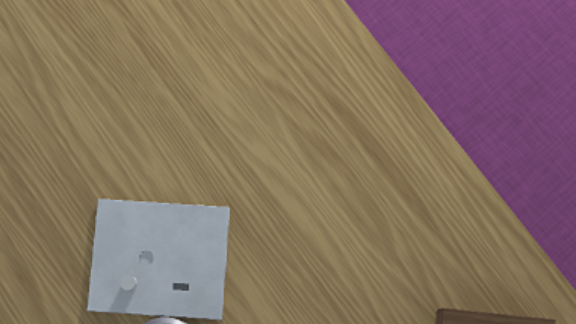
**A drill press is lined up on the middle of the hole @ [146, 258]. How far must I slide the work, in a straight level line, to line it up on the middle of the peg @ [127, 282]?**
0.026 m.

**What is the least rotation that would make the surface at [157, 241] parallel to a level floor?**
0°.

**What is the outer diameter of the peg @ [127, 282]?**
0.013 m.

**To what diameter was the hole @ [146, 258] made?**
0.013 m.

